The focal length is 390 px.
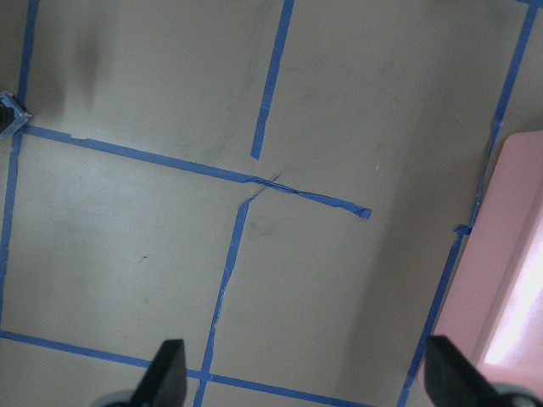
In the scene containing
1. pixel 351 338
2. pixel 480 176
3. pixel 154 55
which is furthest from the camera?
pixel 351 338

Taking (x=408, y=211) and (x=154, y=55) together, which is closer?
(x=154, y=55)

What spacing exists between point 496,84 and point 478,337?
0.829ft

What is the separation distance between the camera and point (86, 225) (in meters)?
0.425

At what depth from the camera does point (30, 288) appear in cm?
43.8

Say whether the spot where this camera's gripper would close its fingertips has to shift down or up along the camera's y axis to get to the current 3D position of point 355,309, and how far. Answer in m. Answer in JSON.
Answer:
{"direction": "down", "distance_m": 0.062}

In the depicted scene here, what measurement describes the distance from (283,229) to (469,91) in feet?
0.784

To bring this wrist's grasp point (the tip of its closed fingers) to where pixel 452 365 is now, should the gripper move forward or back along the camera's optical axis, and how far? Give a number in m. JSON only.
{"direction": "back", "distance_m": 0.037}

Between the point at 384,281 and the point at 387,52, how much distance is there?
0.803 feet

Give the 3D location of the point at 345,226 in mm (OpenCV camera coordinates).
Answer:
(80, 24, 429)

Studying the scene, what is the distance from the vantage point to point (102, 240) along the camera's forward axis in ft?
1.405

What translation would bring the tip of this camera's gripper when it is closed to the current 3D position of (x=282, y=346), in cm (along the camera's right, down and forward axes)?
(0.0, 10.6, 29.5)

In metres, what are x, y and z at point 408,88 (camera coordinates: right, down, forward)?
(0.139, -0.119, 0.401)

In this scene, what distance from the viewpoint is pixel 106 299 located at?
0.442 metres

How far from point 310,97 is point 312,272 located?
7.42 inches

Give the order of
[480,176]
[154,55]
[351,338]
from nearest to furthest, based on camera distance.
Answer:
1. [154,55]
2. [480,176]
3. [351,338]

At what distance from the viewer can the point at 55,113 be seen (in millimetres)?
402

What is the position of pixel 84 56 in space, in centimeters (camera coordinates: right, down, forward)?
(-18.7, -14.8, 39.1)

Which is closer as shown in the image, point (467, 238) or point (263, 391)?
point (467, 238)

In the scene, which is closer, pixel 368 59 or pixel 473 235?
pixel 368 59

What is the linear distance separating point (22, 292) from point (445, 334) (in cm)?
46.9

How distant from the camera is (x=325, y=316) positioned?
1.473 ft

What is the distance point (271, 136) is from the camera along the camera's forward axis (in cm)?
40.9

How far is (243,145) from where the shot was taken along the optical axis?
1.347 ft

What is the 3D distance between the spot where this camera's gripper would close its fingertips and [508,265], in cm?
27.5

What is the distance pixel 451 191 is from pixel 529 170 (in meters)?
0.079

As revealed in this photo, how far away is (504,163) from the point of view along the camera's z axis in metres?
0.402
